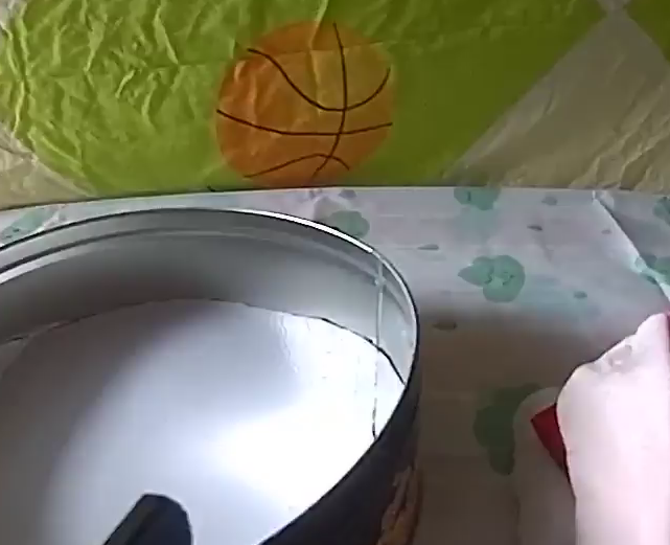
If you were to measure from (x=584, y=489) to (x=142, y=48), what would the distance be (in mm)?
449

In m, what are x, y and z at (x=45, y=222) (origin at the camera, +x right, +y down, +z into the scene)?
(-0.266, -0.048, 0.540)

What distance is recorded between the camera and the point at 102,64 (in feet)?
1.58

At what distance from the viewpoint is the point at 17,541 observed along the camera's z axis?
21.9cm

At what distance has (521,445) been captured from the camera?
23.9 centimetres

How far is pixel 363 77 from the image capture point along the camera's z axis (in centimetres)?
48.6

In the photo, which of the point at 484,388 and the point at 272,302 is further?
the point at 272,302

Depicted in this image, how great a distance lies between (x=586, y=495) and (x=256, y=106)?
15.89 inches

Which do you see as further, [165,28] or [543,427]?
[165,28]

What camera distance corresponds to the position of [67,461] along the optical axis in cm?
26.2

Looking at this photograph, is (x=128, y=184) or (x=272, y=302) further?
(x=128, y=184)

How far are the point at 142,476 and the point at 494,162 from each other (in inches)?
15.79

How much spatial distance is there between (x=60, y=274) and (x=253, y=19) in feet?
0.80

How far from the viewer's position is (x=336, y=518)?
6.41 inches

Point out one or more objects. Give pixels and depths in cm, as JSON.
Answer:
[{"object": "empty round tin", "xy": [106, 430], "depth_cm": 28.1}]

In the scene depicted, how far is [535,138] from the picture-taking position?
0.52 m

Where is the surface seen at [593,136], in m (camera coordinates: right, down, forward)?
(0.223, -0.123, 0.521)

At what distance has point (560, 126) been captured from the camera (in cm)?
51.6
